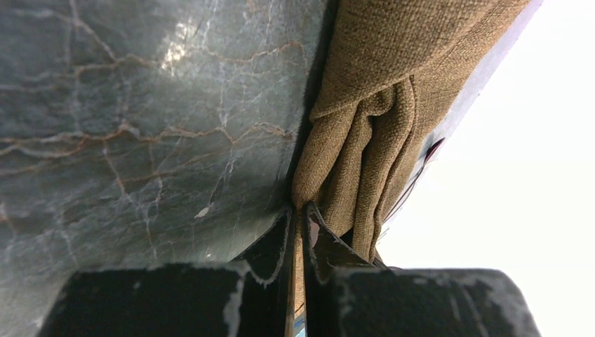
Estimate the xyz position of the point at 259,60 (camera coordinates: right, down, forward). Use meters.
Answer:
(-0.011, -0.028, 0.078)

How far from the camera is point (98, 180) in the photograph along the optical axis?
0.061m

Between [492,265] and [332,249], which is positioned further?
[492,265]

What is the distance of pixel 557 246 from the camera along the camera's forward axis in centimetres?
64.8

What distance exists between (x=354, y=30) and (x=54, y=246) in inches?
3.60

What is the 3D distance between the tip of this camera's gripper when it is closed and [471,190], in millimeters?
706

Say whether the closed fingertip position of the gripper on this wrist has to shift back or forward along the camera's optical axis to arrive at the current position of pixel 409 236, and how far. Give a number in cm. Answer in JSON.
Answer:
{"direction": "forward", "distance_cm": 64.6}

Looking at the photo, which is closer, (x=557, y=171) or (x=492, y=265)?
(x=557, y=171)

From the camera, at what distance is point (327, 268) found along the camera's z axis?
7.2 centimetres

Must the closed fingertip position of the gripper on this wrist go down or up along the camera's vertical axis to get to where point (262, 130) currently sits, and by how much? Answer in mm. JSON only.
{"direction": "up", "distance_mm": 31}

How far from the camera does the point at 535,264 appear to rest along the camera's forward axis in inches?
26.25

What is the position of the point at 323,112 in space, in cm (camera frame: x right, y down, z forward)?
(0.7, -2.0, 10.9)

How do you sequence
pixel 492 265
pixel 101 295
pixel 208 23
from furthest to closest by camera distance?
pixel 492 265 → pixel 208 23 → pixel 101 295

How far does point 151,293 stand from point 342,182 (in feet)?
0.357

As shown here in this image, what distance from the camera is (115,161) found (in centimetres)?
6.2

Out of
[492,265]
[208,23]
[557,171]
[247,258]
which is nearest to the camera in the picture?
[208,23]

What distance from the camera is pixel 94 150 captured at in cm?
5.7

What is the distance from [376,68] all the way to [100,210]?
3.23 inches

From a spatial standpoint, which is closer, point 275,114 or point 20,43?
point 20,43

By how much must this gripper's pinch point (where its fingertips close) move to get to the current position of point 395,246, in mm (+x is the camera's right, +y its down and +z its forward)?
(252, 189, 665)

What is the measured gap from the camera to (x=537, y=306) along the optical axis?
2.182 feet

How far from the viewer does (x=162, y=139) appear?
0.223 feet

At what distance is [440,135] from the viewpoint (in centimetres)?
51.2

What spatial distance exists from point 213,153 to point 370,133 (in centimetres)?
6.9

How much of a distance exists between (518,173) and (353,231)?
694 millimetres

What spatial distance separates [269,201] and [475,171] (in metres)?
0.727

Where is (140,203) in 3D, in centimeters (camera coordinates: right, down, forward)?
(-3.9, 0.8, 7.3)
